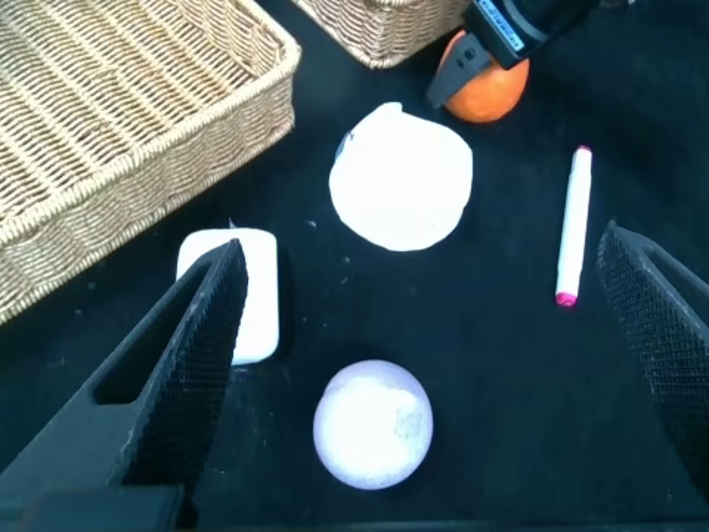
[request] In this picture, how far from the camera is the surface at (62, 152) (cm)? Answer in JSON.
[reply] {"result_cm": 33.5}
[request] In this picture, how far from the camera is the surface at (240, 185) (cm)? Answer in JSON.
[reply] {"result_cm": 35.2}
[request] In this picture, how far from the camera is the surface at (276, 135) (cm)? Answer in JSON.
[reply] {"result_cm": 36.6}
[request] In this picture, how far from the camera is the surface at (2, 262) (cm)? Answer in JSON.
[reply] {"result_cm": 25.4}
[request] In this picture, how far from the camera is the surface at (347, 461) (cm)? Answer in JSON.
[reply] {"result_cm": 24.5}
